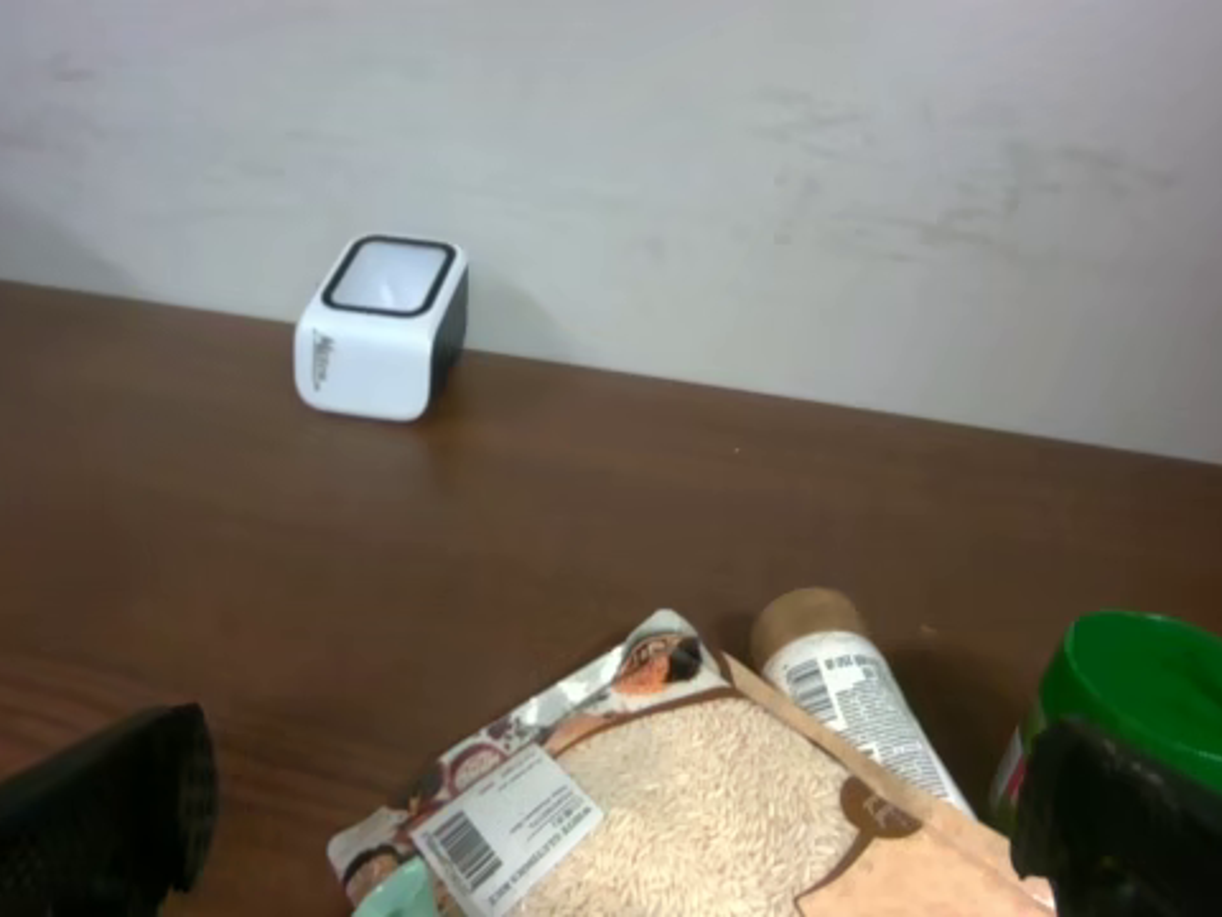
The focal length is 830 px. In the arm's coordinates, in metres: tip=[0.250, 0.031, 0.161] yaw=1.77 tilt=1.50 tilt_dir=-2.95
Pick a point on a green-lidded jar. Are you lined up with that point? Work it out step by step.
Green-lidded jar: pixel (1146, 676)
Going straight down, the gripper lands: below the picture
Error right in the picture ≈ 0.172 m
Error up in the picture ≈ 0.123 m
Picture right, in the arm's axes = (cos(yaw), sin(yaw)) = (cos(1.77), sin(1.77)) = (-0.198, 0.980)
Picture up, in the arm's axes = (-sin(yaw), cos(yaw)) = (-0.980, -0.198)
Move = error right × picture right + error up × picture up = 0.172 × (-0.198, 0.980) + 0.123 × (-0.980, -0.198) = (-0.155, 0.144) m
New position = tip + move = (0.250, 0.031) + (-0.155, 0.144) = (0.095, 0.175) m
Distance to move = √((-0.155)² + 0.144²) = 0.212 m
Lined up (within 0.02 m)? 0.212 ≥ 0.02, so no
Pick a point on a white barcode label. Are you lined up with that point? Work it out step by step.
White barcode label: pixel (523, 816)
Going straight down, the gripper lands: below the picture
Error right in the picture ≈ -0.016 m
Error up in the picture ≈ 0.107 m
Picture right, in the arm's axes = (cos(yaw), sin(yaw)) = (cos(1.77), sin(1.77)) = (-0.198, 0.980)
Picture up, in the arm's axes = (-sin(yaw), cos(yaw)) = (-0.980, -0.198)
Move = error right × picture right + error up × picture up = -0.016 × (-0.198, 0.980) + 0.107 × (-0.980, -0.198) = (-0.102, -0.037) m
New position = tip + move = (0.250, 0.031) + (-0.102, -0.037) = (0.148, -0.006) m
Distance to move = √((-0.102)² + (-0.037)²) = 0.109 m
Lined up (within 0.02 m)? 0.109 ≥ 0.02, so no
